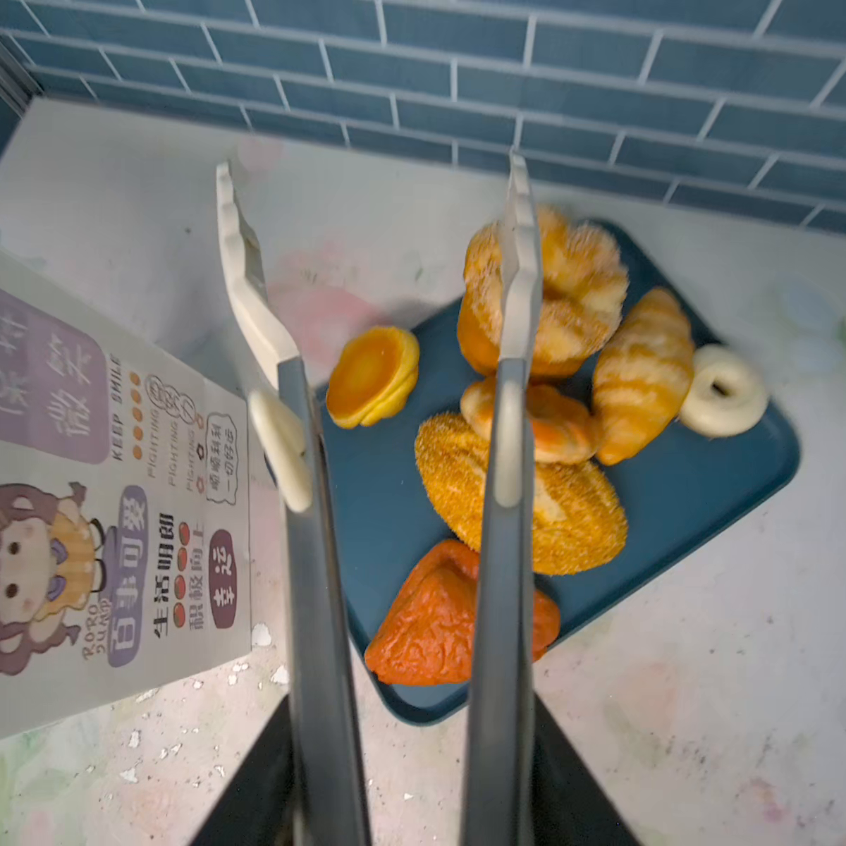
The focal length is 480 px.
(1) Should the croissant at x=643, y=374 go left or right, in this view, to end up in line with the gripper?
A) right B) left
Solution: B
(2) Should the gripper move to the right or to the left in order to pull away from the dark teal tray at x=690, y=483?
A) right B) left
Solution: B
